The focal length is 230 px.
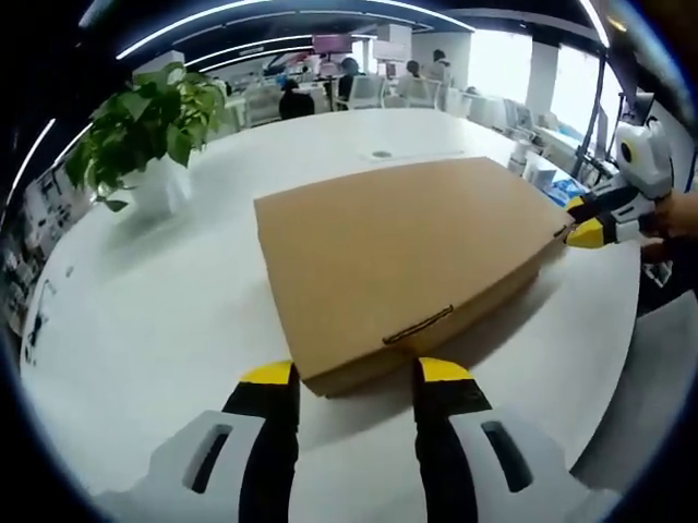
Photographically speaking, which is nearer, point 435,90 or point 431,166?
point 431,166

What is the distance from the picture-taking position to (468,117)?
3.64 m

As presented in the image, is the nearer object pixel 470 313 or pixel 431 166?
pixel 470 313

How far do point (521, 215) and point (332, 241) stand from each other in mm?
165

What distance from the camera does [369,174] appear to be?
0.20 meters

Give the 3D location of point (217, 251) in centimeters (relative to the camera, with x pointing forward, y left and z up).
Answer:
(26.9, 18.8, 1.1)

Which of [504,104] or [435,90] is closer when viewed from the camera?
[504,104]

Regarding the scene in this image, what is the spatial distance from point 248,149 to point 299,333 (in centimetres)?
64.6

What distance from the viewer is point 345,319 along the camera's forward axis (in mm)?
104

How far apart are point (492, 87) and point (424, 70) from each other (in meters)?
2.04

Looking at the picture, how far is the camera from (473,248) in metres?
0.14

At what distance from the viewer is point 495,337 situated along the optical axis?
183 millimetres

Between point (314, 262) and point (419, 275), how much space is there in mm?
58

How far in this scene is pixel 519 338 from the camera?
179mm

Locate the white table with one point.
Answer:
(153, 316)

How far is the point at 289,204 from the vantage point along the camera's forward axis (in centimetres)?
16.8

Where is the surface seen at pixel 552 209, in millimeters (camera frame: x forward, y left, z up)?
(174, -206, 53)

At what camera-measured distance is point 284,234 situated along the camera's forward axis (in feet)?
0.47
